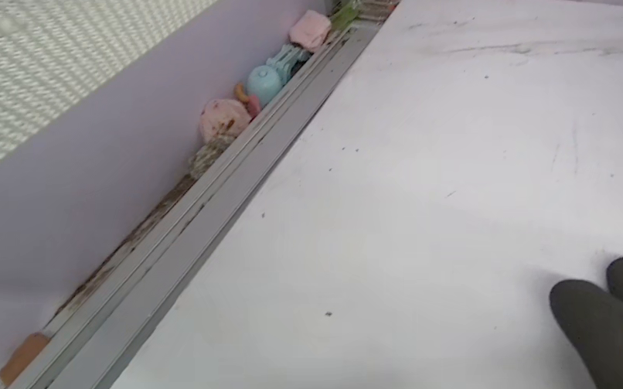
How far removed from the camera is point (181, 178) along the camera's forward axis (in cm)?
38.3

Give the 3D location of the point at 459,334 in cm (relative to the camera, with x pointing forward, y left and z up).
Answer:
(23.4, -6.8, -5.9)

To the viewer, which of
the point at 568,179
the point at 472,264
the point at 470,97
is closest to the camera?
the point at 472,264

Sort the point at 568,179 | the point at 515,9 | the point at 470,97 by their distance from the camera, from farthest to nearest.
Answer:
1. the point at 515,9
2. the point at 470,97
3. the point at 568,179

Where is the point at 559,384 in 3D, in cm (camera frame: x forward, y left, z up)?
(20.9, -10.3, -7.3)

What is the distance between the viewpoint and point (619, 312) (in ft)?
0.622

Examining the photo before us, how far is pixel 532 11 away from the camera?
1.363ft

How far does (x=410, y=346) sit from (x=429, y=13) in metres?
0.304

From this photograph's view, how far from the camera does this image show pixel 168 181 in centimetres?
37.2

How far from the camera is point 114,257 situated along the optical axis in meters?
0.340

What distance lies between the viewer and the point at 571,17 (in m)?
0.401

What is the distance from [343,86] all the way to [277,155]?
0.078 m

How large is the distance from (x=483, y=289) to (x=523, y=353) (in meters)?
0.034

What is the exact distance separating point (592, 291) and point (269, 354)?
142 millimetres

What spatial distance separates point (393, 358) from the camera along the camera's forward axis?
0.233 meters

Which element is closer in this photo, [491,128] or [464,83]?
[491,128]

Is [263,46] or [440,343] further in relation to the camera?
[263,46]

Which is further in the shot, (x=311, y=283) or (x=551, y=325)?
(x=311, y=283)

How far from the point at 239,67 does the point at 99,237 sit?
157mm

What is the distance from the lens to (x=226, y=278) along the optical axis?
0.284m

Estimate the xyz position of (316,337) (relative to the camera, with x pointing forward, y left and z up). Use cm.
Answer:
(24.9, -0.4, -6.1)

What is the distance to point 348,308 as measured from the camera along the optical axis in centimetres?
25.6

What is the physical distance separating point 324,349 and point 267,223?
8.6 centimetres
